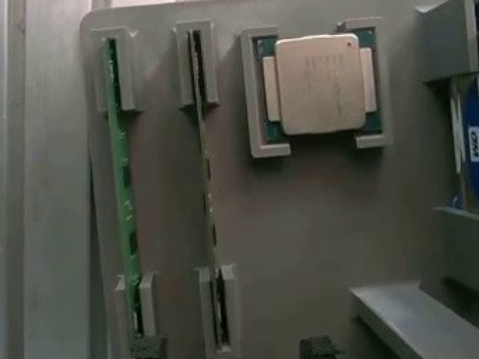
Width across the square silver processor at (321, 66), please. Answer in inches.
About 1.5 inches.
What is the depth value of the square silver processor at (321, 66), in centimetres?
The depth is 24.4 centimetres.
